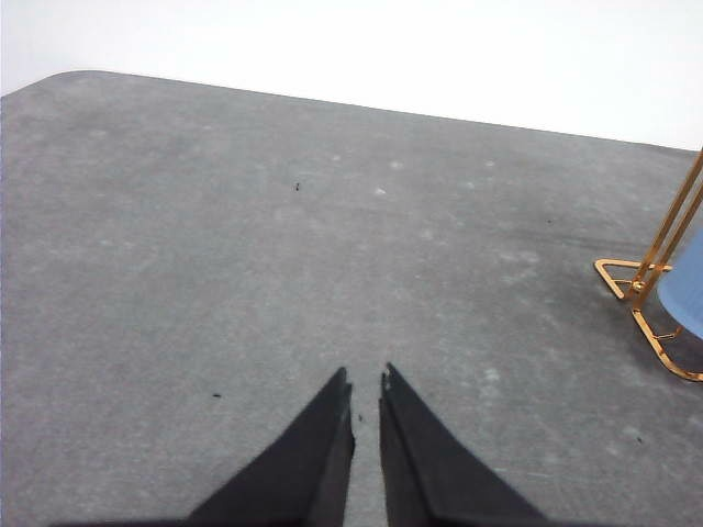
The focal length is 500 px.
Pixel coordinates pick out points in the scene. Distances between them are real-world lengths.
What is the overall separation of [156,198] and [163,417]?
9.00 inches

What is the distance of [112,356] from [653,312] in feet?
1.17

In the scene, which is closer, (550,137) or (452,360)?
(452,360)

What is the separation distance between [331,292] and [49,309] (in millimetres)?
165

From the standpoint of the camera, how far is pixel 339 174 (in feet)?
1.65

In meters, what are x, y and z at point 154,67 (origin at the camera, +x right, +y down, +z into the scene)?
(-0.289, -0.267, 0.686)

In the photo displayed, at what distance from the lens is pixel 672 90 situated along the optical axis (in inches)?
26.48

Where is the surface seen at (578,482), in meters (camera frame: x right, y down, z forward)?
(0.100, 0.104, 0.237)

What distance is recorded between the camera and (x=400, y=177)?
51.3 centimetres

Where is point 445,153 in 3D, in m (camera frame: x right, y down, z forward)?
(0.094, -0.130, 0.590)

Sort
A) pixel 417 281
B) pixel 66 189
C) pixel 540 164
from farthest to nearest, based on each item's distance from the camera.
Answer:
pixel 540 164 > pixel 66 189 > pixel 417 281

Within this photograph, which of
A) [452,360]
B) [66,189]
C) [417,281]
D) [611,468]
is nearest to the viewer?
[611,468]

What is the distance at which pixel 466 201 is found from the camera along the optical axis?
486 mm

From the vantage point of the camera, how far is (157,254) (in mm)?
346

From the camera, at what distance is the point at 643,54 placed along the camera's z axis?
25.59 inches

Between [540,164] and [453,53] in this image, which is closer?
[540,164]

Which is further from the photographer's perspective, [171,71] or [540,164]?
[171,71]

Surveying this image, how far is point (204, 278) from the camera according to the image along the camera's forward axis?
331 mm

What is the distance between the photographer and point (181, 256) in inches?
13.68

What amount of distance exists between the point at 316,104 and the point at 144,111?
0.22 metres

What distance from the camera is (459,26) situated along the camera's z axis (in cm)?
64.2

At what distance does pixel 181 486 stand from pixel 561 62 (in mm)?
666

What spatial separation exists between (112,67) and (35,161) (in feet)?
1.02
